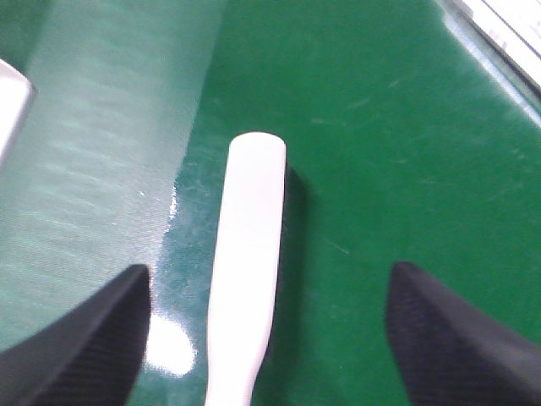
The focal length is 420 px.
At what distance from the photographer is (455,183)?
0.320m

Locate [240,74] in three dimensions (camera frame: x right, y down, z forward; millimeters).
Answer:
(-25, -100, 364)

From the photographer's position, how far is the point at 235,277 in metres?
0.239

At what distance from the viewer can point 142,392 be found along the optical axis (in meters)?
0.286

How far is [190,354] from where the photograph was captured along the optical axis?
0.279 m

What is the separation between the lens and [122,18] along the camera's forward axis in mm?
388

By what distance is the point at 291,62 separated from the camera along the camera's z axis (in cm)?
36.7

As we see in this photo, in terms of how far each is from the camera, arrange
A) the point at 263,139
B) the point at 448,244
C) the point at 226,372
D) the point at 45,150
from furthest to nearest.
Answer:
the point at 45,150
the point at 448,244
the point at 263,139
the point at 226,372

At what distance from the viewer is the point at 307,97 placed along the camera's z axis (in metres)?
0.353

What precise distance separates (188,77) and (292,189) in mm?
137

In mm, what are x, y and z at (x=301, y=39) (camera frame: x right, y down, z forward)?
(28, -134, 376)

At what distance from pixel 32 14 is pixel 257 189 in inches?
11.80

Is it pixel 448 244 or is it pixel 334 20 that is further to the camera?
pixel 334 20

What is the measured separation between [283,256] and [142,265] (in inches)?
7.49

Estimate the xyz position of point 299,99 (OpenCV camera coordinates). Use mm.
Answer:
(25, -76, 353)

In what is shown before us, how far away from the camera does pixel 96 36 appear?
1.251 ft

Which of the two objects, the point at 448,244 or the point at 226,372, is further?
the point at 448,244

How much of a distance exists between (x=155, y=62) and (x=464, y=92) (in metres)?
0.265

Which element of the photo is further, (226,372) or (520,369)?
(226,372)

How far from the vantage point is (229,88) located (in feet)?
1.175

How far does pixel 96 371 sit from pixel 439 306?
6.9 centimetres

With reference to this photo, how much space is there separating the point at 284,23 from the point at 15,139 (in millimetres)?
250

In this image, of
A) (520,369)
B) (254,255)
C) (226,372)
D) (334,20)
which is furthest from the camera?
(334,20)
